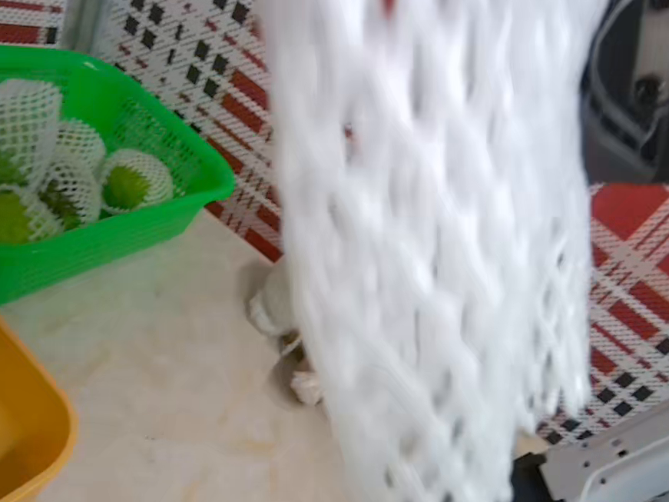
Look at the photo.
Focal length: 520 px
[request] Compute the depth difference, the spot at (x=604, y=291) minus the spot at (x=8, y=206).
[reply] roughly 0.256 m
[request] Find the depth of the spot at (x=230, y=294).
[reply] roughly 0.653 m
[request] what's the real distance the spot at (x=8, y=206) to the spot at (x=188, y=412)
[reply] roughly 0.230 m
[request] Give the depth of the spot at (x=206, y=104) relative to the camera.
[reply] roughly 0.780 m
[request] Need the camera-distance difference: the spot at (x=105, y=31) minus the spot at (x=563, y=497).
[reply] roughly 0.365 m
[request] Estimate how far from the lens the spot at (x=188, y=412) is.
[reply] roughly 0.483 m
